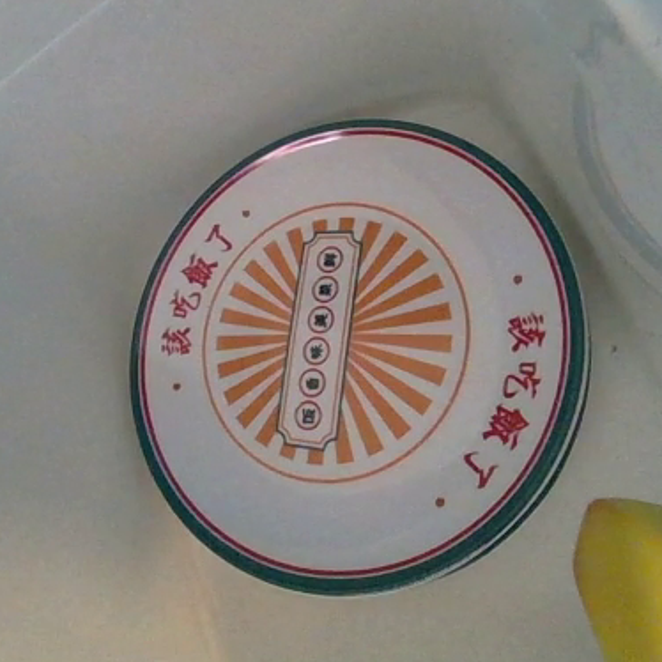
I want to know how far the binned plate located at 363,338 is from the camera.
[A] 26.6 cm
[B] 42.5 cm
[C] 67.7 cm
[A]
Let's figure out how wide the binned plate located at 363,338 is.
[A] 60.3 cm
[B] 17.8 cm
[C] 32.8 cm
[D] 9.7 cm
[B]
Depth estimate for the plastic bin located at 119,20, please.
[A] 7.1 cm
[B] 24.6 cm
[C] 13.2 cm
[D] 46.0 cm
[B]
